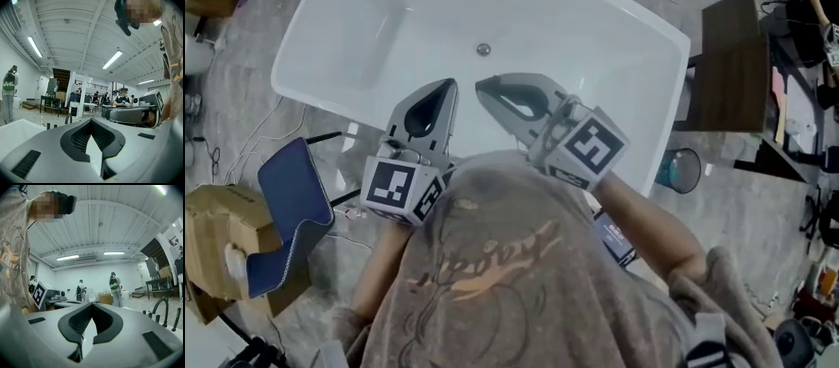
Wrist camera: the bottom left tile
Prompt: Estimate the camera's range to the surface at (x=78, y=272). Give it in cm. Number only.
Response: 366.4

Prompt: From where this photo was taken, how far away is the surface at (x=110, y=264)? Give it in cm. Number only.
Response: 373.9

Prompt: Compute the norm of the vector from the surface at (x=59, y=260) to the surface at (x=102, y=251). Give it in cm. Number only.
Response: 266.7

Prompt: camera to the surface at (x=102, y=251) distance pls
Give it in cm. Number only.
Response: 279.8

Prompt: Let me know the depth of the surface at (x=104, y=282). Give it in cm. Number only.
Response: 349.9

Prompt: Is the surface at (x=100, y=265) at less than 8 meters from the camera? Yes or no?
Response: Yes.

